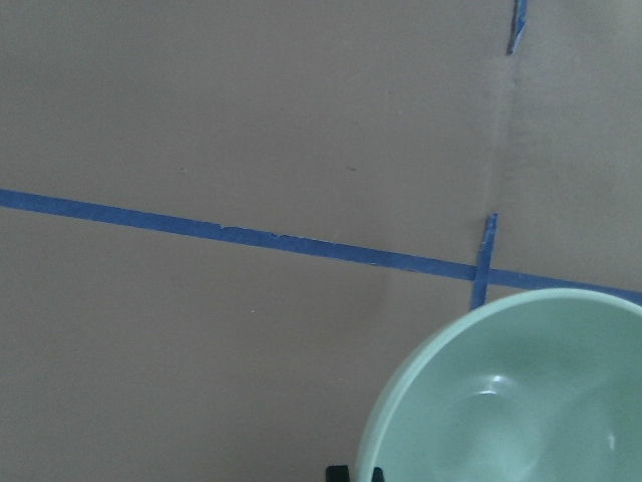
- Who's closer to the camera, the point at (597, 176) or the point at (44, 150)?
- The point at (44, 150) is the nearer one.
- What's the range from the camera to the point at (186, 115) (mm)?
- 284 mm.
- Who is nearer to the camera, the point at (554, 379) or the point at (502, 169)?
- Looks like the point at (554, 379).
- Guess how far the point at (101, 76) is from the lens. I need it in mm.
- Somewhere near 279 mm.
